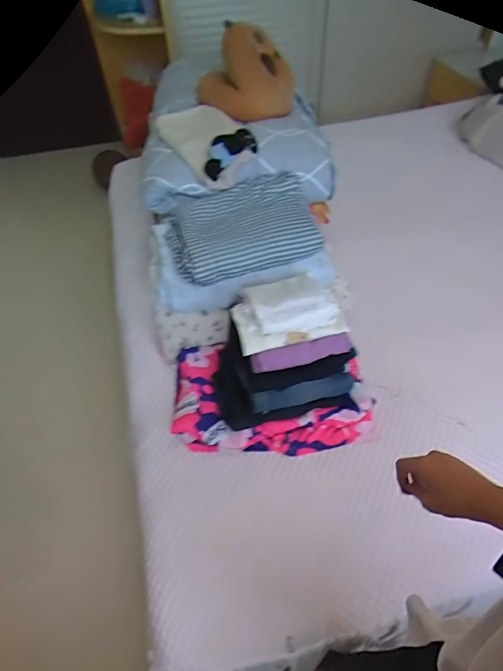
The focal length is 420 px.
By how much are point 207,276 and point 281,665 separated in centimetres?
81.2

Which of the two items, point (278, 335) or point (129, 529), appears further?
point (129, 529)

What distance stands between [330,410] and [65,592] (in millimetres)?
1089

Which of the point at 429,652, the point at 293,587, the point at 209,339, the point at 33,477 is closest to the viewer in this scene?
the point at 429,652

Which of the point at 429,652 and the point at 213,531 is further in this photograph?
the point at 213,531

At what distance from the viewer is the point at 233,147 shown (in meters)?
1.06

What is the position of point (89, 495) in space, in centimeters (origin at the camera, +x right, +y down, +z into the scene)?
(-57.4, 56.5, 147.7)

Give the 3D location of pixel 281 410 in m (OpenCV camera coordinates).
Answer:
(0.073, 0.179, 0.998)

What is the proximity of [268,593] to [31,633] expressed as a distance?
931 mm

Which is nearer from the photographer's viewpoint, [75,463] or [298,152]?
[298,152]

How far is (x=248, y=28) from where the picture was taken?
1089 mm

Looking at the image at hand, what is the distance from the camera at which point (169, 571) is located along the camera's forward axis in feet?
2.67

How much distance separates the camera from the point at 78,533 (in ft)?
4.72

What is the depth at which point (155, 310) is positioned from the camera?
1.14 meters

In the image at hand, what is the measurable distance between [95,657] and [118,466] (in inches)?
22.50

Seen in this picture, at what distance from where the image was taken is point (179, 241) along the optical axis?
3.499 feet

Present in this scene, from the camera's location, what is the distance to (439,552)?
2.773 feet

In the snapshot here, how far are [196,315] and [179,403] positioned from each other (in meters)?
0.23

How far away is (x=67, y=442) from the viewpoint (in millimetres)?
1481

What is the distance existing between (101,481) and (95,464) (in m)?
0.07

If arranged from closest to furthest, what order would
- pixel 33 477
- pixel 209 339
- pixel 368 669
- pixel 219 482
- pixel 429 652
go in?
pixel 429 652 → pixel 368 669 → pixel 219 482 → pixel 209 339 → pixel 33 477

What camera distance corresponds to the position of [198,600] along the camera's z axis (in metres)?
0.79

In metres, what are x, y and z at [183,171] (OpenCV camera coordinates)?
(-0.191, -0.461, 1.173)
